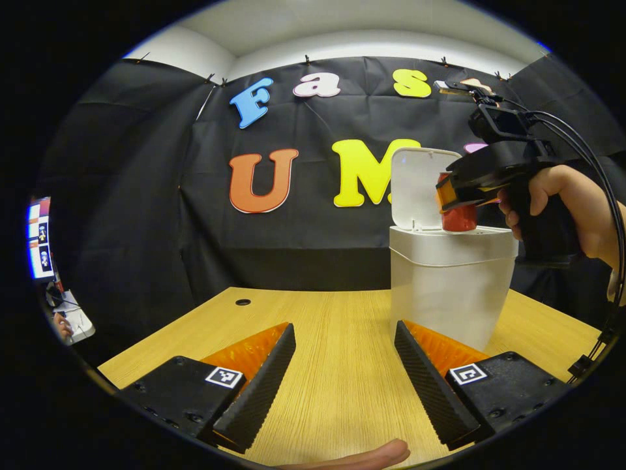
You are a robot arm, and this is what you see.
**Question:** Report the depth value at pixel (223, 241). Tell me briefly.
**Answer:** Roughly 79.0 cm.

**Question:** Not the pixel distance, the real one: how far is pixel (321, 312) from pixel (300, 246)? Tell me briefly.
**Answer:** roughly 29.1 cm

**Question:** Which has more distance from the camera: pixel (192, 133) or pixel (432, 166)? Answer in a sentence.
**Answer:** Pixel (192, 133) is the more distant one.

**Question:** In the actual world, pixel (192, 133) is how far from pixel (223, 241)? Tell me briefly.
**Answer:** Roughly 59.4 cm.

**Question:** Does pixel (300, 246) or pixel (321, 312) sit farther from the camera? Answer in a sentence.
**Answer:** The farther one is pixel (300, 246).

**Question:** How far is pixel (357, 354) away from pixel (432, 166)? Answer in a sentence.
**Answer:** My estimate is 47.3 cm.

